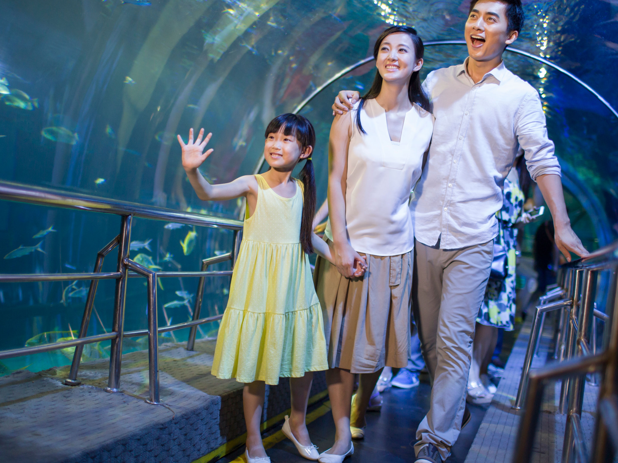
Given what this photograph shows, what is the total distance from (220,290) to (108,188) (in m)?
2.23

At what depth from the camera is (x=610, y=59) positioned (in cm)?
470

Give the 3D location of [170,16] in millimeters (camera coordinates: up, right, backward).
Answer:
(2610, -1673, -5744)

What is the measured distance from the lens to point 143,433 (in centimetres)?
177

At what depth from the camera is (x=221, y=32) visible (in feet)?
18.6

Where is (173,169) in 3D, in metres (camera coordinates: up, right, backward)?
(1.02, -2.24, -7.84)

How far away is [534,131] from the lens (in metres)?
2.22

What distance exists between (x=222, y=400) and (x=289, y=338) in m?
0.46

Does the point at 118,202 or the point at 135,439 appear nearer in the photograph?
the point at 135,439

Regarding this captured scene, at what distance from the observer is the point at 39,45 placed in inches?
238

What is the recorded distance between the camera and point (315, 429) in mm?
2635

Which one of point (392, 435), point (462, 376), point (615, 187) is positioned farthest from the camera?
point (615, 187)

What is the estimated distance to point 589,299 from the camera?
1.66 metres

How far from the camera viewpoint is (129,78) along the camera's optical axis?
6.40m

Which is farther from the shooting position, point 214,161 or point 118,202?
point 214,161

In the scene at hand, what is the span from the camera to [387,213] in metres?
2.21

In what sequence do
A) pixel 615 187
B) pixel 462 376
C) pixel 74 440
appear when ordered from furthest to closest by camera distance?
pixel 615 187 > pixel 462 376 > pixel 74 440

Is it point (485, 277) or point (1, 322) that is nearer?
point (485, 277)

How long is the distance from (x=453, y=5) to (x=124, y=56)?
4.10m

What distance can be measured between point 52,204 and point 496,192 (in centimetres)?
197

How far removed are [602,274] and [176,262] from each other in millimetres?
10766

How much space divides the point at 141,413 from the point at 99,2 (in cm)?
523

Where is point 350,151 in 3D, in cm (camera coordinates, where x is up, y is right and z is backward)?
(39, 20, -228)
